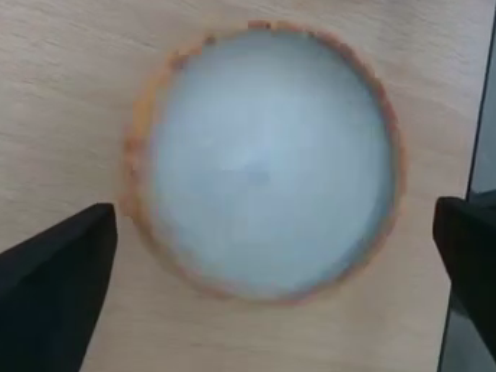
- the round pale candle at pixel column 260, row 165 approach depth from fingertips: 2.2 cm
